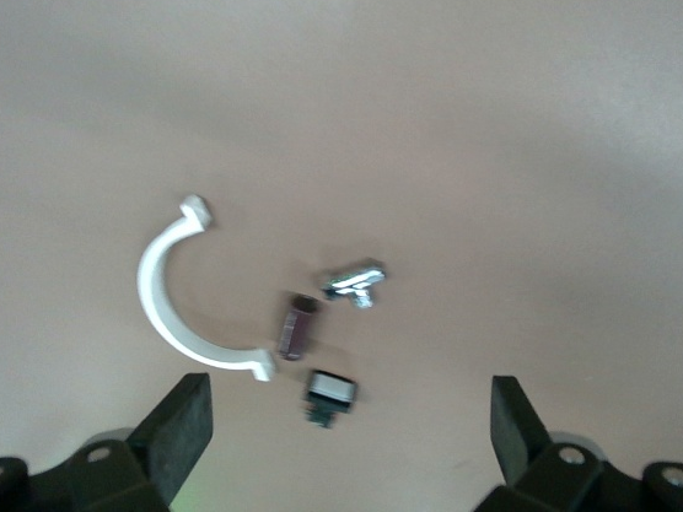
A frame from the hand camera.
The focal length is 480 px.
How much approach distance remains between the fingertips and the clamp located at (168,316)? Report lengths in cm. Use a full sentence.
Along the gripper's pointing direction, the clamp located at (168,316) lies ahead of the fingertips by 32 centimeters.
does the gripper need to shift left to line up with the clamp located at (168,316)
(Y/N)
Y
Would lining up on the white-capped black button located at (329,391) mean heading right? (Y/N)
N
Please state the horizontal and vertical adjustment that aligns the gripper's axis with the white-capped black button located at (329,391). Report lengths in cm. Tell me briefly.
The gripper should go 4 centimeters left and 14 centimeters down.
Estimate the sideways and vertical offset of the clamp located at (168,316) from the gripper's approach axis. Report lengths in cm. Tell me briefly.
Shift 21 centimeters left and 6 centimeters down.
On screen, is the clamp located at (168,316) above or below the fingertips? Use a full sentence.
The clamp located at (168,316) appears above the fingertips in the picture.
